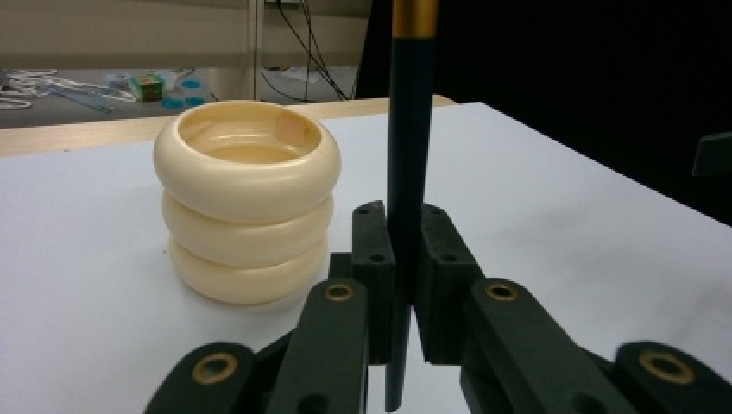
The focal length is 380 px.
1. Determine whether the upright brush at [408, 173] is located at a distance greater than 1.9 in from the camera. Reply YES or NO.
YES
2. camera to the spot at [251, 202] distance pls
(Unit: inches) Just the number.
7.2
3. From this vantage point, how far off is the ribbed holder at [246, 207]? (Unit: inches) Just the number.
7.2
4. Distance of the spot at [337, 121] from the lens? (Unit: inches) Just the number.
19.3
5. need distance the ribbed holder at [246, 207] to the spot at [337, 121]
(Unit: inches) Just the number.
12.9
